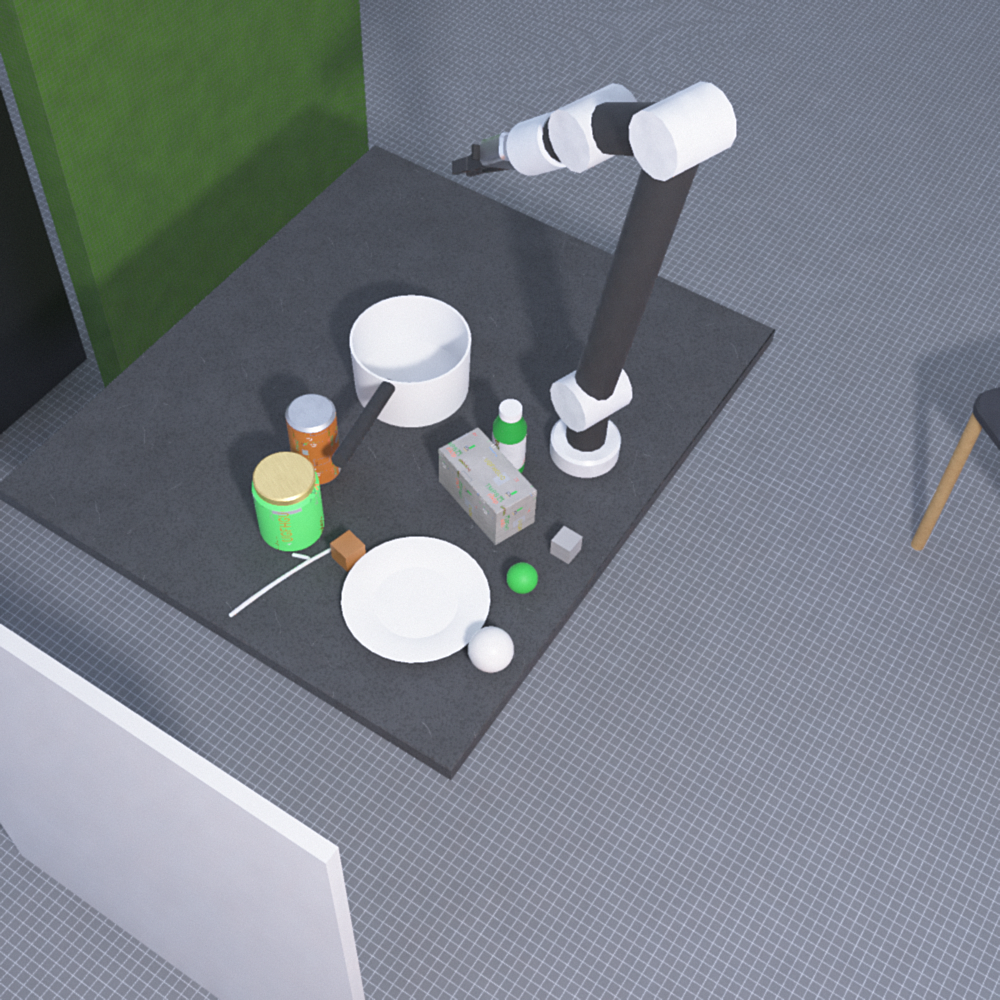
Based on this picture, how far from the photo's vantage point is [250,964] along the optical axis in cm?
192.9

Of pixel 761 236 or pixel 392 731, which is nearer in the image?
pixel 392 731

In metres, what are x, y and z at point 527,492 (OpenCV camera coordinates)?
(0.036, -0.010, 1.798)

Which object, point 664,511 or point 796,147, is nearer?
point 664,511

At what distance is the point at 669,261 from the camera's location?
3375 millimetres

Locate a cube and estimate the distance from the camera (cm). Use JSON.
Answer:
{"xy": [347, 550], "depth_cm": 178.5}

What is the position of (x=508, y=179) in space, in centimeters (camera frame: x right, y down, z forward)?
(2.2, -82.8, 353.9)

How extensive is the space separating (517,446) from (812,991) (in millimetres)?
1145

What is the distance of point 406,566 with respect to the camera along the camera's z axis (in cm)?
180.5

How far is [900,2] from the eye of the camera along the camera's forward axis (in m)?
4.052

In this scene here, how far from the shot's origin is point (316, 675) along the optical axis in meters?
1.711

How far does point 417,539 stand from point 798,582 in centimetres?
124.3

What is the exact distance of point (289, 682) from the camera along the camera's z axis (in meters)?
2.653

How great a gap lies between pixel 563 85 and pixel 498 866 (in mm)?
2244

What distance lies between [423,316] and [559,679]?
941 millimetres

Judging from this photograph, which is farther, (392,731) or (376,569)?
(376,569)

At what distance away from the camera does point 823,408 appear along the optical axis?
310.5 centimetres

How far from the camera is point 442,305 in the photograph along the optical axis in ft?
6.461
